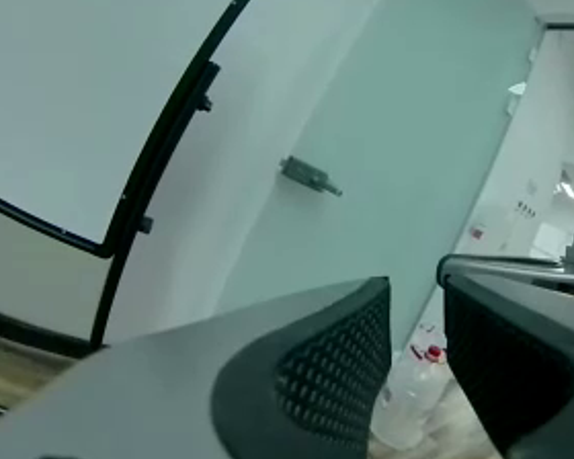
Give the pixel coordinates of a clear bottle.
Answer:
(400, 402)

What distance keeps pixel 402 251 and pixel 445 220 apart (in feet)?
0.80

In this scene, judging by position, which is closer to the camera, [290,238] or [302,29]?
[302,29]

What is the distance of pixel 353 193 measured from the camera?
47.27 inches

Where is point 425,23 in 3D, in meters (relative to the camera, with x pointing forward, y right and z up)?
(0.945, 0.500, 0.800)

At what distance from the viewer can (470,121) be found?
110.3 centimetres

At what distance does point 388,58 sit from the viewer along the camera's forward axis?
995 millimetres

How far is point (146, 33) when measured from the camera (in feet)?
2.71

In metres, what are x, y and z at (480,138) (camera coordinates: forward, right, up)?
(1.133, 0.832, 0.371)

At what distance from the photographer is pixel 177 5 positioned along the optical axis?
80.8 centimetres

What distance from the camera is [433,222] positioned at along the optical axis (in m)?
1.29

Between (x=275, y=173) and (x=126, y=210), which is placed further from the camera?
(x=275, y=173)

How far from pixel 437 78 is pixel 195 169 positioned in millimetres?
970

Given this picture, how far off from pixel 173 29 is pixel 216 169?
456 mm

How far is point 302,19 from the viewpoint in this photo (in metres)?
0.91

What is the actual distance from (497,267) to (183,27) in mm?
1026

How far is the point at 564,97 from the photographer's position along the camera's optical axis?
5.450 feet

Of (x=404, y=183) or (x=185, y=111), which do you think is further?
(x=404, y=183)
